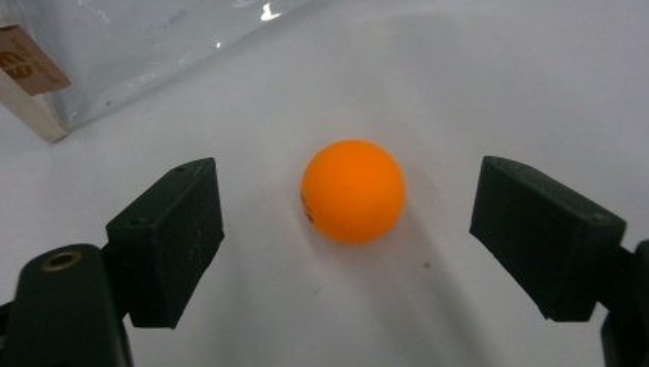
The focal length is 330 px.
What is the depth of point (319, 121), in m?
0.17
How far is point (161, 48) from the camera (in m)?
0.19
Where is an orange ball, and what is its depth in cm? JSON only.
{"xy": [352, 190], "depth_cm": 11.5}
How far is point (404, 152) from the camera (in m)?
0.15
